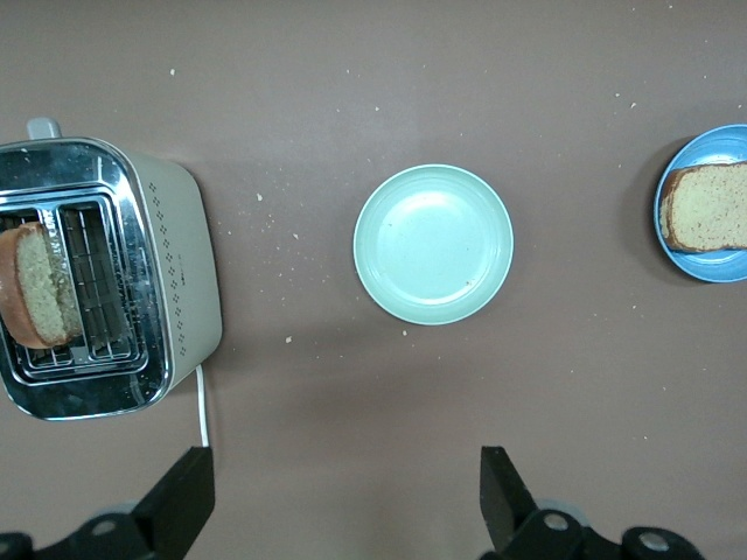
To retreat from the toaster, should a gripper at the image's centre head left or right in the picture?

Right.

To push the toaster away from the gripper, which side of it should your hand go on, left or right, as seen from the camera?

Right.

